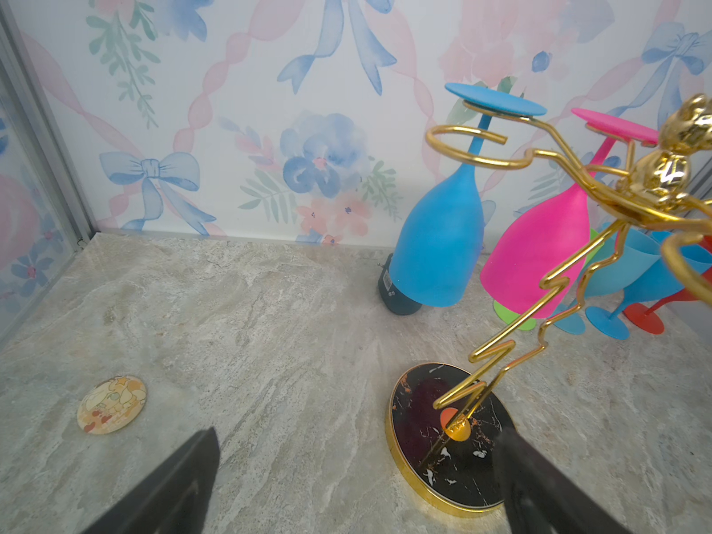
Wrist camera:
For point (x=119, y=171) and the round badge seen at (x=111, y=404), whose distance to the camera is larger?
point (x=119, y=171)
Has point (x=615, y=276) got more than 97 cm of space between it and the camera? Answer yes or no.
no
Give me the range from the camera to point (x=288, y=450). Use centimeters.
30.8 cm
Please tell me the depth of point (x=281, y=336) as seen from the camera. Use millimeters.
410 mm
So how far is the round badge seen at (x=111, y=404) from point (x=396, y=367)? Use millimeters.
323 mm
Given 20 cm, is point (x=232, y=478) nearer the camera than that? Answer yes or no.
no
